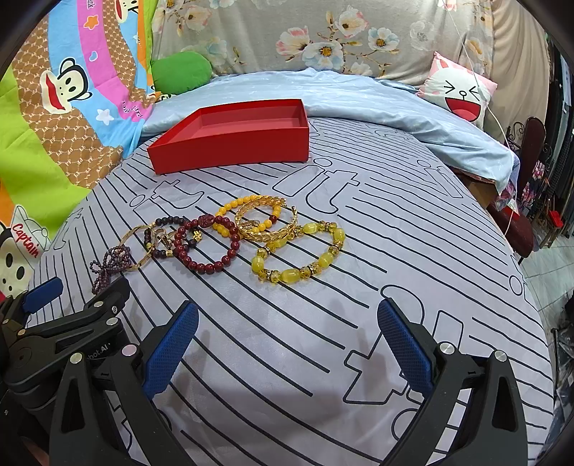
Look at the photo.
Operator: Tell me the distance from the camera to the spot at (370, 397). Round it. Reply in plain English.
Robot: The spot at (370, 397) sits 10cm from the camera.
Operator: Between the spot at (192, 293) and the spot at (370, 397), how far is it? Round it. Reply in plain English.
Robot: The spot at (370, 397) and the spot at (192, 293) sit about 15cm from each other.
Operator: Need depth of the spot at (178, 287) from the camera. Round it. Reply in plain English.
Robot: The range from the camera to the spot at (178, 287) is 16cm.
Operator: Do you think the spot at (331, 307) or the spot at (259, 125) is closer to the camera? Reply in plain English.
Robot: Between the spot at (331, 307) and the spot at (259, 125), the one more in the foreground is the spot at (331, 307).
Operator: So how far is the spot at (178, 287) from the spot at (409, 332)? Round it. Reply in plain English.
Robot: The direct distance between the spot at (178, 287) and the spot at (409, 332) works out to 16cm.
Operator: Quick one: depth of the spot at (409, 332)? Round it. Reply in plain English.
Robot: The spot at (409, 332) appears at a camera distance of 8cm.
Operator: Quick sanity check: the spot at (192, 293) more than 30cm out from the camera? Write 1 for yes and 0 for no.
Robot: 0
